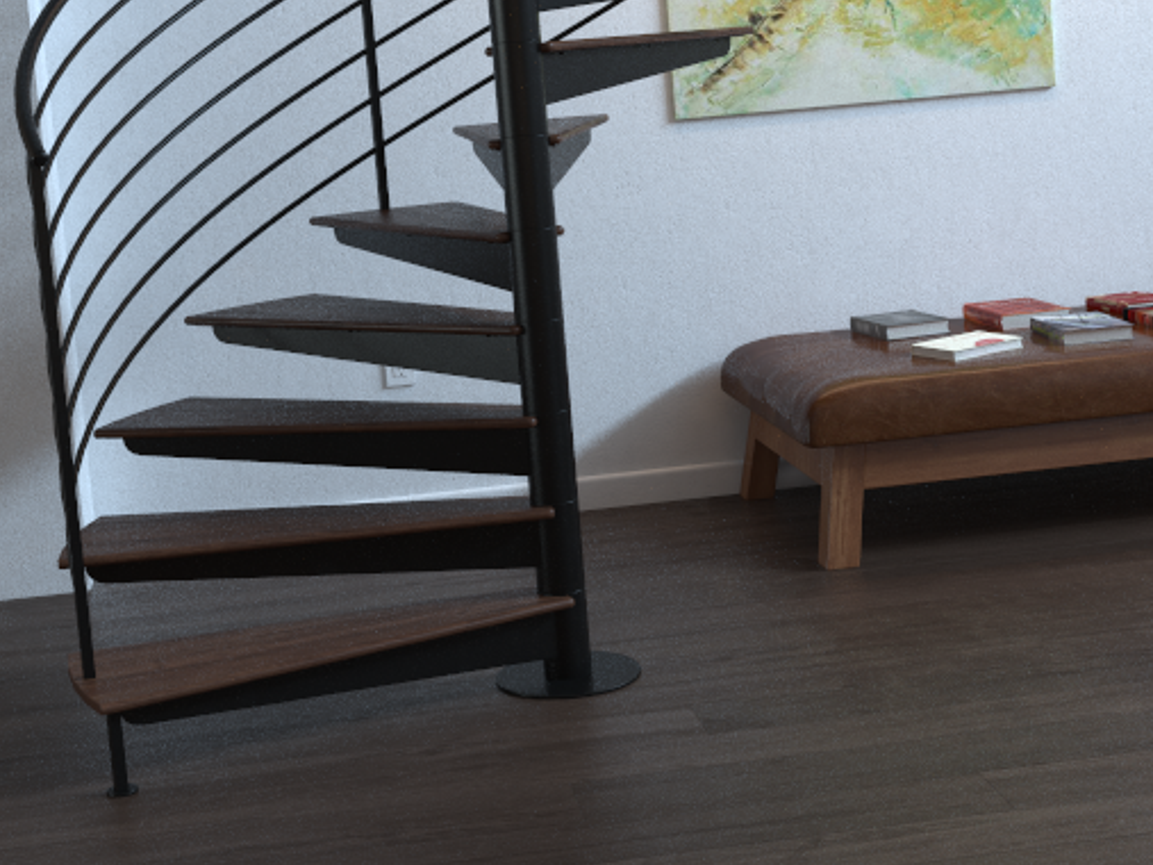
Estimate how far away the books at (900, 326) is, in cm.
543.6
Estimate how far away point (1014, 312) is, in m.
5.43
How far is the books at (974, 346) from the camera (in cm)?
504.0
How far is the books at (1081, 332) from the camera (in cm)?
512.3
